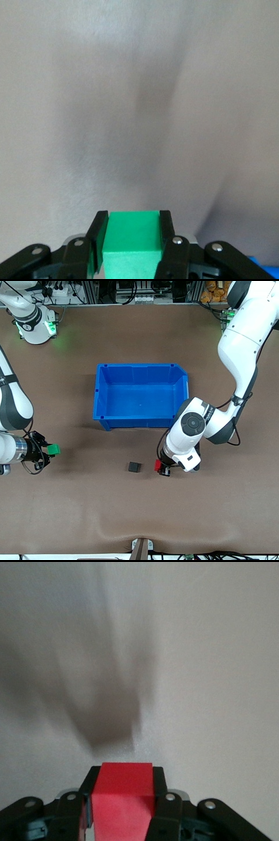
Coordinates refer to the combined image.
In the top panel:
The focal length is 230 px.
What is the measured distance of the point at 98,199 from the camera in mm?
298

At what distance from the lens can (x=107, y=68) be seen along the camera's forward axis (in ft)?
0.773

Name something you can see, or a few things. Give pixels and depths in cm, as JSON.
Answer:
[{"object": "green cube", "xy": [132, 240], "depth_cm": 13.3}]

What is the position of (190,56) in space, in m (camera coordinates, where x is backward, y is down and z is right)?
(-0.239, -0.089, 0.055)

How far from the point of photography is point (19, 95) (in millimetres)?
238

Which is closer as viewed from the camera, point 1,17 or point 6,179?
point 1,17

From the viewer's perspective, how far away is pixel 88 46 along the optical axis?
0.742 ft

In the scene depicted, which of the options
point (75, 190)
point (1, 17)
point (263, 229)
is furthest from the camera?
point (263, 229)

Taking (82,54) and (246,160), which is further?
(246,160)

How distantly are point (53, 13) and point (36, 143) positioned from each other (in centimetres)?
13.6

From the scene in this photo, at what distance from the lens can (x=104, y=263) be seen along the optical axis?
0.130 metres

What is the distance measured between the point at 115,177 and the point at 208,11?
0.214 meters

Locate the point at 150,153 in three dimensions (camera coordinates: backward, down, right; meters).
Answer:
(-0.279, 0.017, 0.014)

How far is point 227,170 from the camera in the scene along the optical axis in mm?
300

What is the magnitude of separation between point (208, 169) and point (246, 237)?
15.6 centimetres

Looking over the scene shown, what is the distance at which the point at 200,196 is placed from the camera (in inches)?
12.31

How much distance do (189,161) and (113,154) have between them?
9.7 centimetres

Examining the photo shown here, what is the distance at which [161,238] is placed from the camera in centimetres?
12.9
